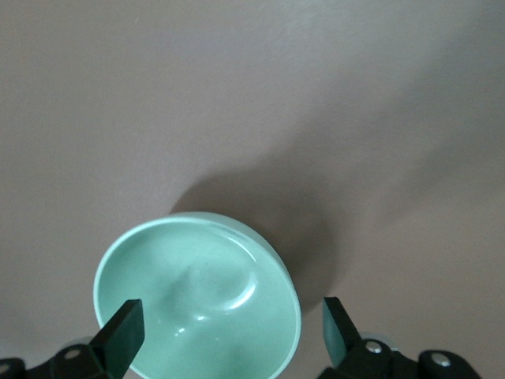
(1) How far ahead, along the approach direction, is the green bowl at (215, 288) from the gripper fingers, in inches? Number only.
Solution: 2.4
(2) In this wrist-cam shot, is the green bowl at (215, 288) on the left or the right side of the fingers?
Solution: left
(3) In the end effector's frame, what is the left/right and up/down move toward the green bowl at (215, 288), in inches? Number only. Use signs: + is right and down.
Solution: (-0.7, 0.8)
